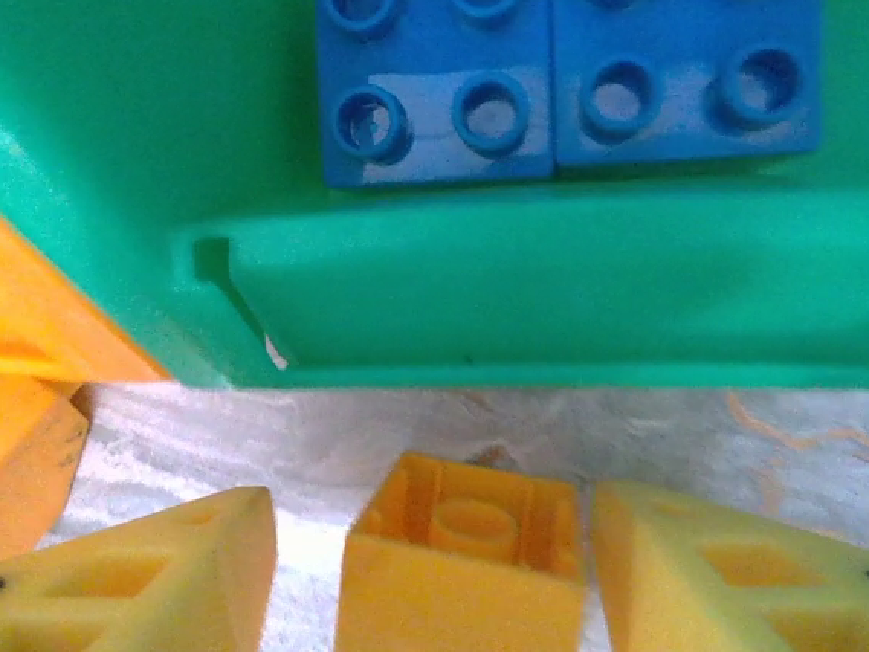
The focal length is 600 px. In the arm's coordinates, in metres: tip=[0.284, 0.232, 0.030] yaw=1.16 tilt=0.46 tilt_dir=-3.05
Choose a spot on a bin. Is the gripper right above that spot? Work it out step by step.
Bin: at (547, 303)
Going straight down, the gripper lands at: (433, 511)
Error right in the picture ≈ 0.019 m
Error up in the picture ≈ 0.034 m
Picture right, in the arm's axes = (cos(yaw), sin(yaw)) = (cos(1.16), sin(1.16)) = (0.399, 0.917)
Picture up, in the arm's axes = (-sin(yaw), cos(yaw)) = (-0.917, 0.399)
Move = error right × picture right + error up × picture up = 0.019 × (0.399, 0.917) + 0.034 × (-0.917, 0.399) = (-0.024, 0.031) m
Target = tip + move = (0.284, 0.232) + (-0.024, 0.031) = (0.260, 0.263) m
Distance to move = √((-0.024)² + 0.031²) = 0.039 m
Lined up (within 0.02 m)? 0.039 ≥ 0.02, so no
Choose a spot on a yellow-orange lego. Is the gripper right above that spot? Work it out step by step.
Yellow-orange lego: at (465, 532)
Going straight down, the gripper lands at: (433, 511)
Error right in the picture ≈ 0.007 m
Error up in the picture ≈ 0.000 m
Picture right, in the arm's axes = (cos(yaw), sin(yaw)) = (cos(1.16), sin(1.16)) = (0.399, 0.917)
Picture up, in the arm's axes = (-sin(yaw), cos(yaw)) = (-0.917, 0.399)
Move = error right × picture right + error up × picture up = 0.007 × (0.399, 0.917) + 0.000 × (-0.917, 0.399) = (0.003, 0.006) m
Target = tip + move = (0.284, 0.232) + (0.003, 0.006) = (0.287, 0.238) m
Distance to move = √(0.003² + 0.006²) = 0.007 m
Lined up (within 0.02 m)? 0.007 < 0.02, so yes
